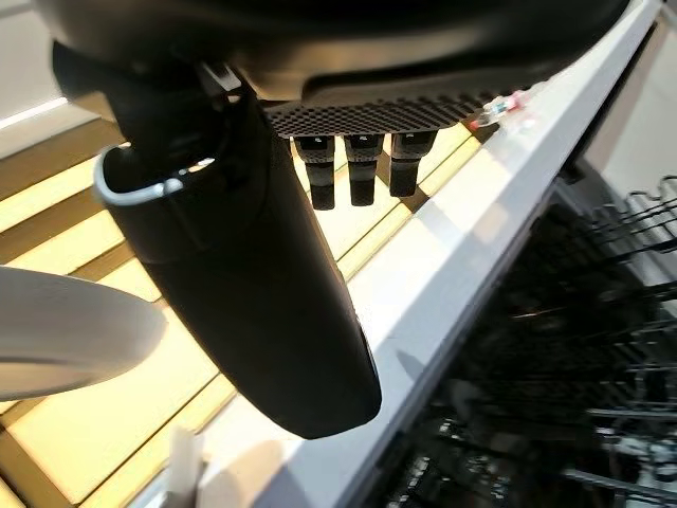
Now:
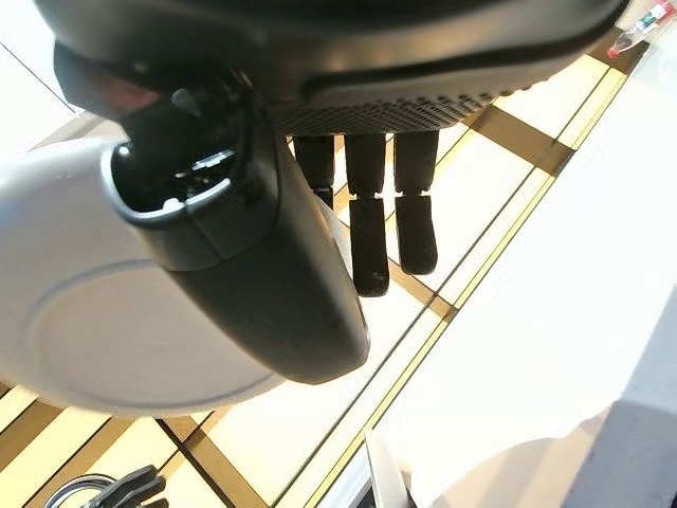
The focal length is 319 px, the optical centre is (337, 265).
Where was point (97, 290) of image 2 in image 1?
out of view
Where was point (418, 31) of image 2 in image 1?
on the gripper
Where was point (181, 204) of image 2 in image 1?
moved
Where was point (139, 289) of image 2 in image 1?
out of view
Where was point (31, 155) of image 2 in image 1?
out of view
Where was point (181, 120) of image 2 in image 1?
on the gripper
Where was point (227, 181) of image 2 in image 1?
moved
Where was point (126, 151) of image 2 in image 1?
on the gripper
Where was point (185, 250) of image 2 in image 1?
on the gripper
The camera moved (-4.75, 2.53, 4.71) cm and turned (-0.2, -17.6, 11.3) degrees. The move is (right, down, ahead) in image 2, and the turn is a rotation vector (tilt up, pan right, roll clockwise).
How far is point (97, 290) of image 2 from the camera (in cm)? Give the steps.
Same point in image 1: out of view, so can't triangulate
Estimated depth: about 13.1 cm
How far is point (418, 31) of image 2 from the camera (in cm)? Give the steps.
Same point in image 1: it moves with the camera, so can't triangulate
Estimated depth: about 5.0 cm
